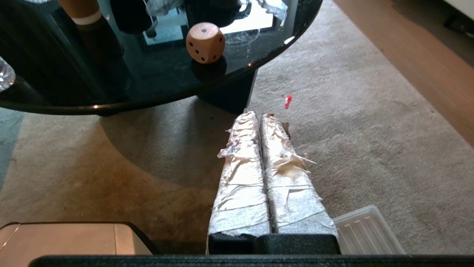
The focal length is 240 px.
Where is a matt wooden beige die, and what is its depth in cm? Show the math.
Location: (204, 39)
Endpoints: (205, 22), (205, 63)
Span in pixels = 63 - 22 = 41 px
True span ~ 6.9 cm
Distance from the camera = focal length * true span / span in pixels = 240 * 6.9 / 41 = 40.4 cm
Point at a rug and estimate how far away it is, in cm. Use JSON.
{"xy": [127, 166], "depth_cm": 81.4}
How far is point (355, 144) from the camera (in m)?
0.840
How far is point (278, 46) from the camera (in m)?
0.449
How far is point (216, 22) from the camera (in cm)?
50.0
